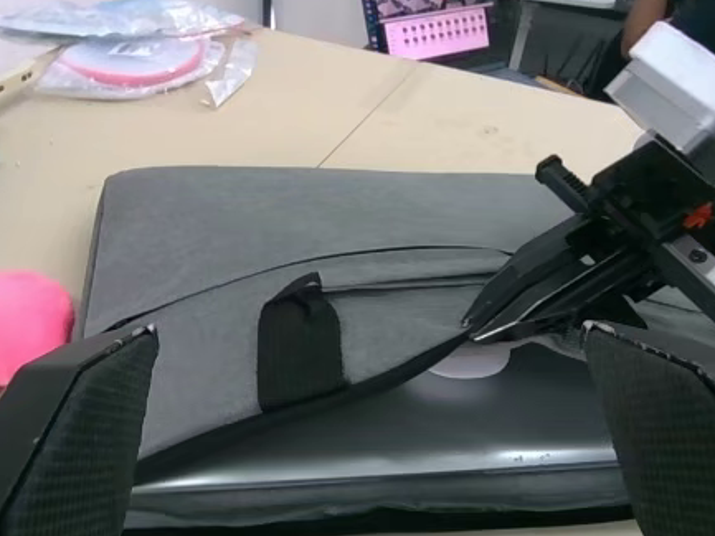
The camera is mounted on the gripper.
Between pixel (x=364, y=269) and pixel (x=322, y=378), what's closest to the camera? Pixel (x=322, y=378)
Looking at this photo, is pixel (x=375, y=188) or pixel (x=336, y=513) farther from where the picture was taken? Pixel (x=375, y=188)
Find the distance between pixel (x=354, y=155) and the camera. 0.621 m
Checking: how far is pixel (x=63, y=451) from my camera right now? 0.066 m
